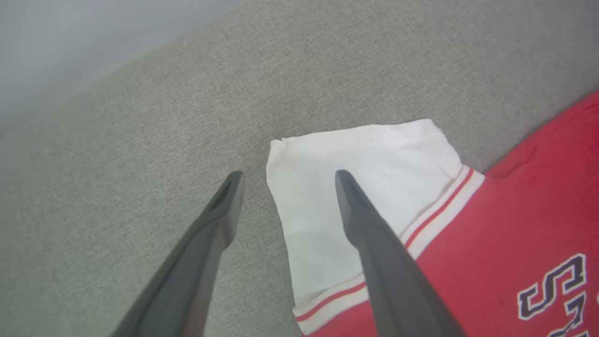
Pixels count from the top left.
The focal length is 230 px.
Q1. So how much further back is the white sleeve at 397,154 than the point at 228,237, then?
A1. 3.7 in

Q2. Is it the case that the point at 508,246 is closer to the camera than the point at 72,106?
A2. Yes

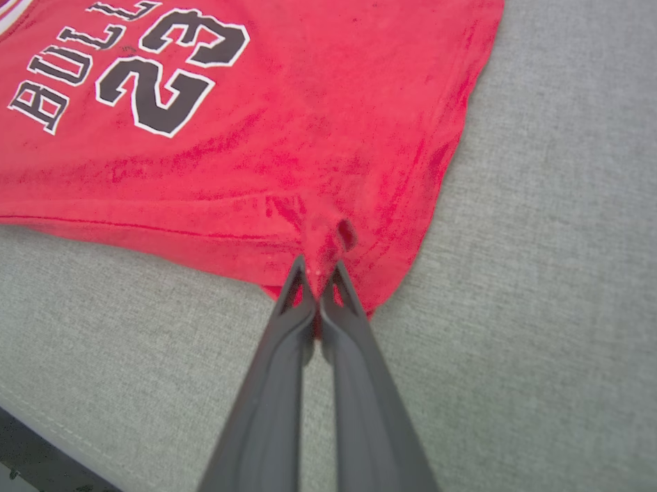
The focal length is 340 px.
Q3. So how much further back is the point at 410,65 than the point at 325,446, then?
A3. 2.1 in

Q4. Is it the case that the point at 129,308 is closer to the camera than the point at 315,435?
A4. No

